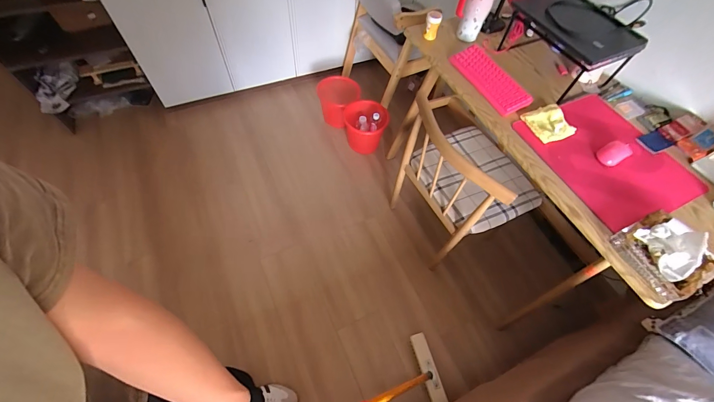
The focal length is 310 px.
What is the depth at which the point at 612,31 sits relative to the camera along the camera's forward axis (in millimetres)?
938

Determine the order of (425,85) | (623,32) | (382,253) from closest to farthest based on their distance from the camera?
(623,32) → (425,85) → (382,253)

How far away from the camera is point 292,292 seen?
52.02 inches

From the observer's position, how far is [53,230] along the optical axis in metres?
0.266

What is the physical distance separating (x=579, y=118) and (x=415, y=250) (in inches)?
33.03

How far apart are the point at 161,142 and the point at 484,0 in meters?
1.631

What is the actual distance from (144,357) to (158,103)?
5.586ft

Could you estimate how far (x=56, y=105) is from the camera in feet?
4.532

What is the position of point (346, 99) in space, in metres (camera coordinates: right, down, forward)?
(-0.052, -0.532, 1.599)

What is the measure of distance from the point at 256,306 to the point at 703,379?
1345 millimetres

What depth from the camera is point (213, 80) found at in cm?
163.2

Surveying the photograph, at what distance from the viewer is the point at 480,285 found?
1375 mm

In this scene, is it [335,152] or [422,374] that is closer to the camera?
[422,374]

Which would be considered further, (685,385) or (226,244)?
(226,244)

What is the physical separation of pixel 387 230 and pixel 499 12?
1022mm

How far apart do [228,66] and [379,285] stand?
1363 millimetres

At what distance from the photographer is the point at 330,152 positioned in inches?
66.12

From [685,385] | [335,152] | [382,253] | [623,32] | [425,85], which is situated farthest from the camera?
[335,152]

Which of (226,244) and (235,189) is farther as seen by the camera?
(235,189)

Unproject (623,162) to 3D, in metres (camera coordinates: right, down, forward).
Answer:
(0.769, -0.111, 0.884)

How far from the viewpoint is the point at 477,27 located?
1.099m

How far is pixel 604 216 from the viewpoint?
819 mm

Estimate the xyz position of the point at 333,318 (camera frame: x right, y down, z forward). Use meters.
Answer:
(-0.099, 0.488, 1.278)
